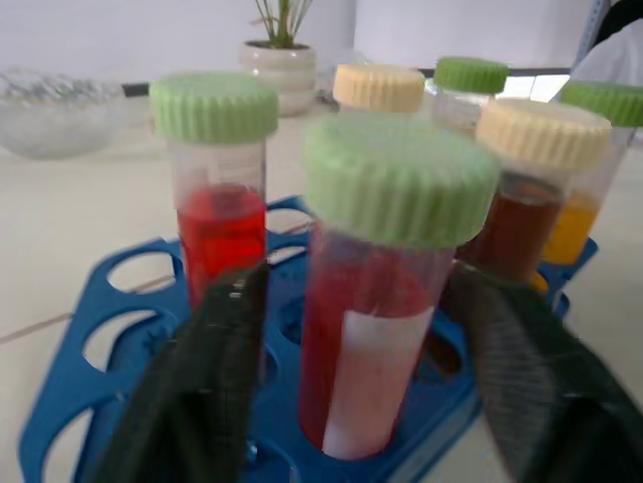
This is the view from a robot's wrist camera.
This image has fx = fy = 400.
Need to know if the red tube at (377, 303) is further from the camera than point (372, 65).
no
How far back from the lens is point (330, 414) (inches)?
3.6 inches
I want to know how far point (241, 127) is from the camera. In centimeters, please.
10.2 centimeters
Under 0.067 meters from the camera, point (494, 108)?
no
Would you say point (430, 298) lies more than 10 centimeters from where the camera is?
no
